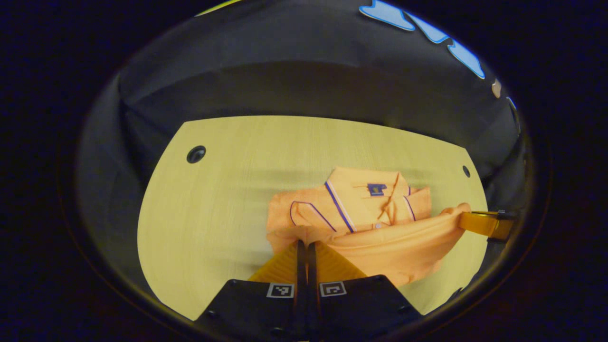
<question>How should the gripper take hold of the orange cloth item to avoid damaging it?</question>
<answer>Pinch an edge gently, without yanking.</answer>
<question>Estimate, in the real 3D scene, the distance from the pale wooden table at x=223, y=199 to the orange polo shirt at x=375, y=223.</question>
<answer>About 30.2 cm.</answer>
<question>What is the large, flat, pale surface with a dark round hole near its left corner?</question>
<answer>It is a table with a light wood-look top.</answer>
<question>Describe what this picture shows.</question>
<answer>A gripper is at work over a pale table where an orange collared shirt lies partly spread out, with one end of it held up by a yellow-tipped gripper on the right.</answer>
